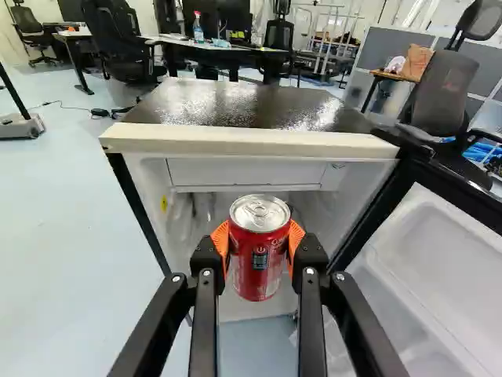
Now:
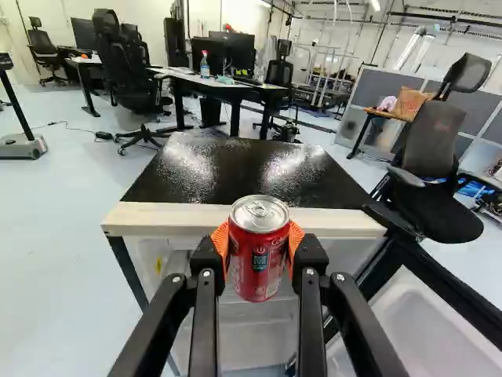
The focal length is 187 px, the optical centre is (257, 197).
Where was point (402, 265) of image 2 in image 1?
[415, 182]
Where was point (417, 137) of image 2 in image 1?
[427, 91]
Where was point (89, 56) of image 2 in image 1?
[77, 29]
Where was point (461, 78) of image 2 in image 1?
[475, 23]
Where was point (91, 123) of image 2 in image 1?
[85, 101]
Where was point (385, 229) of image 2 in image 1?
[397, 149]
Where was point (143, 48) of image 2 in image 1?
[131, 15]
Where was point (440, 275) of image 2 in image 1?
[456, 184]
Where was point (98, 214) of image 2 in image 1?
[102, 188]
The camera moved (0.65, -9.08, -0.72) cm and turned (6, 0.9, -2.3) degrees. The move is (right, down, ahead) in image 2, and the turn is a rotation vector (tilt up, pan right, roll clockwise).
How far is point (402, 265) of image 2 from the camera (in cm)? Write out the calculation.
Match in image 1: (415, 182)
Lens distortion: small
Corrected for the turn = (415, 182) rotated by (-6, -0.9, 2.3) degrees = (410, 208)
Disparity in y = 208 - 265 = -57 px
Pixels from centre = 208 - 197 = 11 px
Depth = (focal length * move down - pixels from centre * move ahead) / disparity = (187 * (-9.08) - 11 * (-0.72)) / (-57) = (-1697.96 - (-7.92)) / (-57) = -1690.04 / (-57) = 29.6 cm
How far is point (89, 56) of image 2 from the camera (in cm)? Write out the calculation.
Match in image 1: (77, 29)
Lens distortion: too large to triangulate
Estimated depth ≈ 233.3 cm
